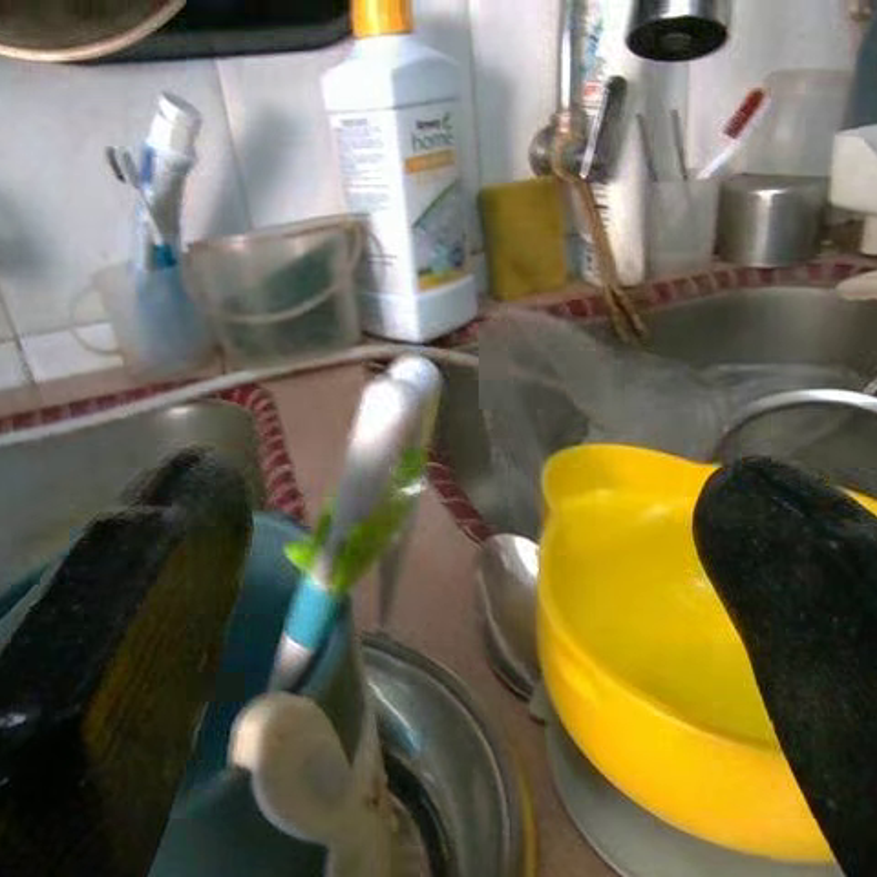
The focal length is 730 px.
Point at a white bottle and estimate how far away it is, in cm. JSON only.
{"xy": [393, 95], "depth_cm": 46.5}
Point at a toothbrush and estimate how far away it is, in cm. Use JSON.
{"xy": [742, 123], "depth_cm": 58.6}
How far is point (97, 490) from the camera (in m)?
0.52
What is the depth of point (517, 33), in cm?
56.6
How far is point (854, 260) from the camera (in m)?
0.60
